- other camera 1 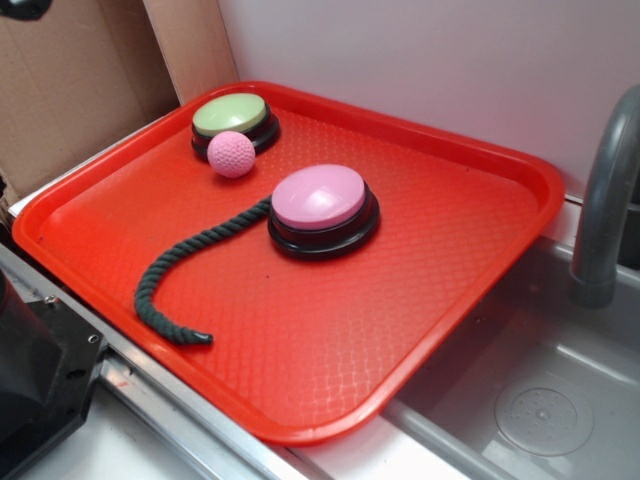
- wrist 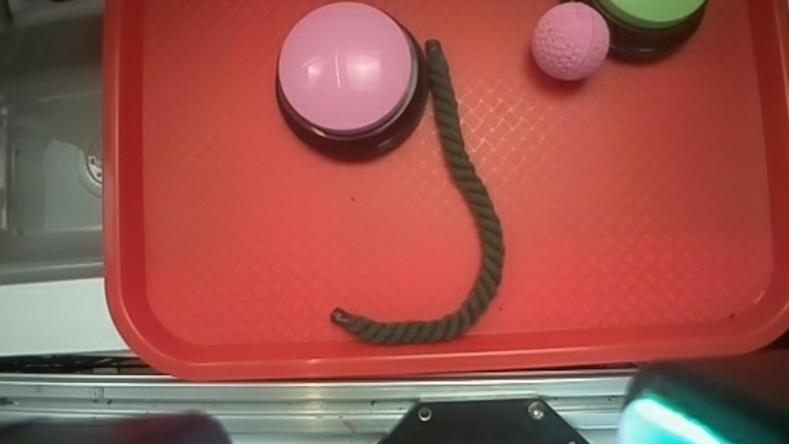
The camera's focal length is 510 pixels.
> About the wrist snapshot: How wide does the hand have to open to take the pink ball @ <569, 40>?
In reality, the pink ball @ <569, 40> is 4.3 cm wide.
